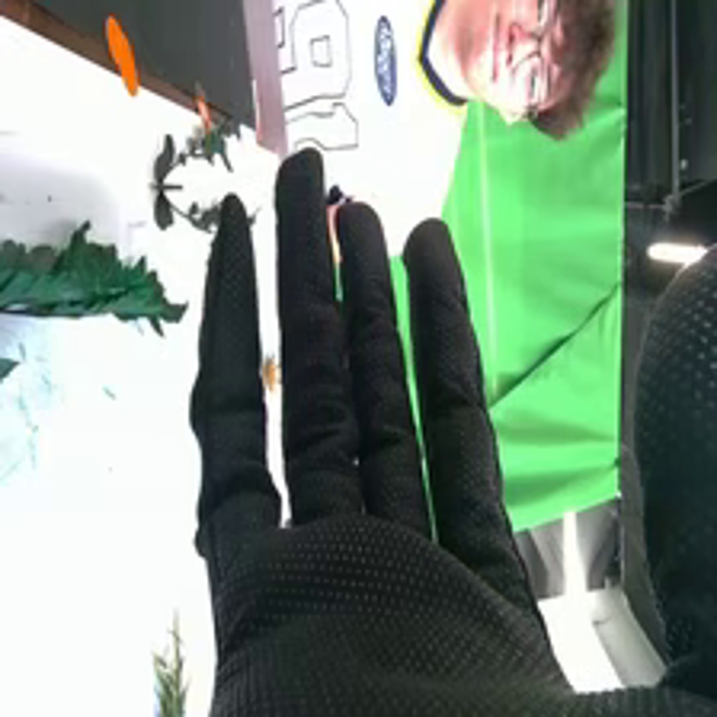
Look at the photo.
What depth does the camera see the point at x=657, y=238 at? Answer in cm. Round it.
246 centimeters.

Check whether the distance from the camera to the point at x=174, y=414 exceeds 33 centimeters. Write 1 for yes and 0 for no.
0

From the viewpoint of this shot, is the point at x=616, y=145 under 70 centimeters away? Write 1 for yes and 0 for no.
0

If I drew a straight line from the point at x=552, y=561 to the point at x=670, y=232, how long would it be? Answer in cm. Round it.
182 centimeters.

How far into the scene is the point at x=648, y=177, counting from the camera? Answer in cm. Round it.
245 centimeters.

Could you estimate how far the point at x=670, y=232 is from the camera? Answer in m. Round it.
2.39 meters.

